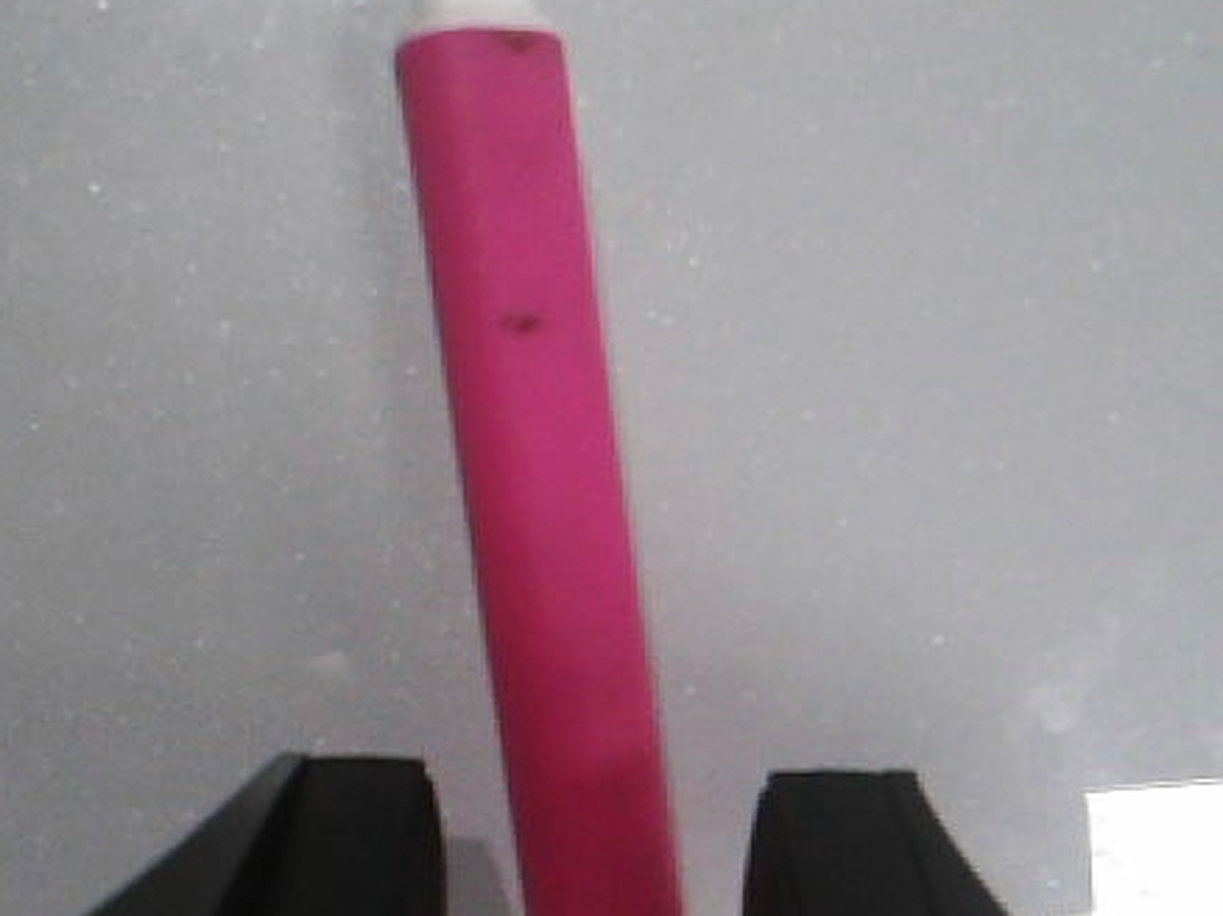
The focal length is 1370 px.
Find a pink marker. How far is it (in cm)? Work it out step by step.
Position in the image: (545, 501)
Opposite edges: (480, 604), (638, 581)
Apparent span = sqrt((638 - 480)^2 + (604 - 581)^2) = 160 px
True span: about 1.5 cm
Depth = focal length * true span / apparent span = 1370 * 1.5 / 160 = 12.8 cm
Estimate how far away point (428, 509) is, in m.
0.136
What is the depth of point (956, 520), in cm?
13.7
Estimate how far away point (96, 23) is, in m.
0.134
